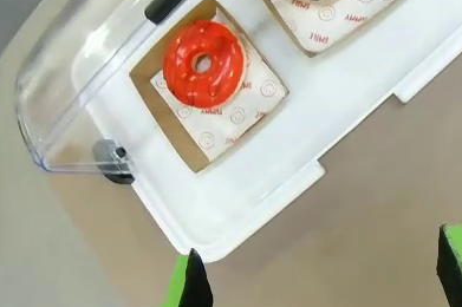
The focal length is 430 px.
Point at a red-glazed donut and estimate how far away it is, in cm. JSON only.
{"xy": [207, 43], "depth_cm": 43.1}
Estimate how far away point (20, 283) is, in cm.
160.9
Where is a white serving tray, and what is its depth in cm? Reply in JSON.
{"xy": [207, 211], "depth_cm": 45.3}
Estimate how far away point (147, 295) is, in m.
0.477
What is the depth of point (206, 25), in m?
0.436
